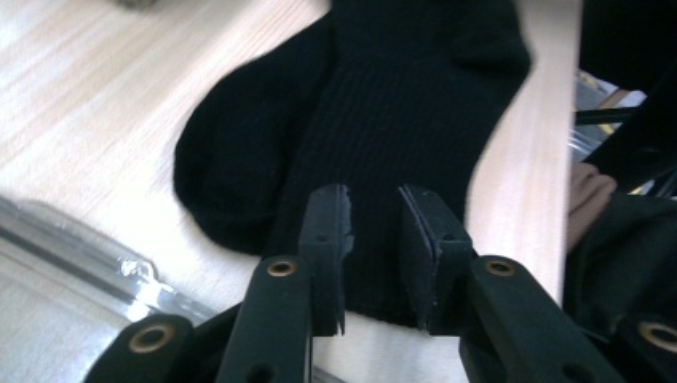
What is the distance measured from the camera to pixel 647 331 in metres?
0.055

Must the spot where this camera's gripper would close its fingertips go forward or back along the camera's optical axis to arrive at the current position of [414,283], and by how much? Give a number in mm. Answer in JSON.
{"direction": "back", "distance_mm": 29}

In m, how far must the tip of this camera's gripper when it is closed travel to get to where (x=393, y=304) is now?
0.030

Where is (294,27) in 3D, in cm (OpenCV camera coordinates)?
(-2.1, -7.6, 15.9)

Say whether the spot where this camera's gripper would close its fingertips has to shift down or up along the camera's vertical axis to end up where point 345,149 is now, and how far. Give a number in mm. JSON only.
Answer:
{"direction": "up", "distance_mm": 21}

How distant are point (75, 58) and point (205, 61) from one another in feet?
0.141

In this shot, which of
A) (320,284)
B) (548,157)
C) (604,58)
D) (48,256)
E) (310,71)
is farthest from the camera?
(604,58)

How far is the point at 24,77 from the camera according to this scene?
11.3 cm

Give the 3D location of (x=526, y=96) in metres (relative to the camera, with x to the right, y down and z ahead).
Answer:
(0.103, -0.052, 0.189)

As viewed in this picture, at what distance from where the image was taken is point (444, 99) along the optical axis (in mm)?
148

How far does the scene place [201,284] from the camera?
10.3 centimetres

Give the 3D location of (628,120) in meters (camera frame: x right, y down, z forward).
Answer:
(0.294, -0.073, 0.350)

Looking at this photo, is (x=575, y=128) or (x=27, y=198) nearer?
(x=27, y=198)

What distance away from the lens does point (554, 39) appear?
22.6 centimetres

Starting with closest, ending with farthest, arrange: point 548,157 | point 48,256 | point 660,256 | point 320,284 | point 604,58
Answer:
1. point 320,284
2. point 48,256
3. point 548,157
4. point 660,256
5. point 604,58

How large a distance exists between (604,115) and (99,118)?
1.423m

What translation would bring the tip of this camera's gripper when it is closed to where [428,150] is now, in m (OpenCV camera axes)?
(0.023, -0.023, 0.014)

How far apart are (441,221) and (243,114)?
2.64 inches

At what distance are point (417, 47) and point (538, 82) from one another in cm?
8.8

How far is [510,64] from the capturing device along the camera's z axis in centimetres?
17.1

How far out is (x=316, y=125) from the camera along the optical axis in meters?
0.112

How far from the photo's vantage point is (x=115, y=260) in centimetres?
9.7

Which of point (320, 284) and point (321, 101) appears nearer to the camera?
point (320, 284)

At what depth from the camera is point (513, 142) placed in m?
0.170

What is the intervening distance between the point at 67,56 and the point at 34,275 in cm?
7.7

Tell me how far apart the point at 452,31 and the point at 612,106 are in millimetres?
1479

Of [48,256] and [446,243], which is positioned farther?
[48,256]
